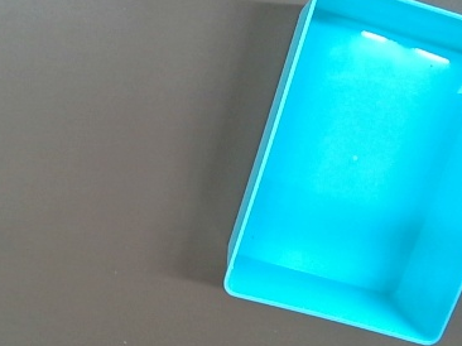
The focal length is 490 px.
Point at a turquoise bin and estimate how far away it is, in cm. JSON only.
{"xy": [408, 104], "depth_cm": 55.6}
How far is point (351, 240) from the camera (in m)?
0.594
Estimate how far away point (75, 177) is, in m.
0.579
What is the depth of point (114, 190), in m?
0.583
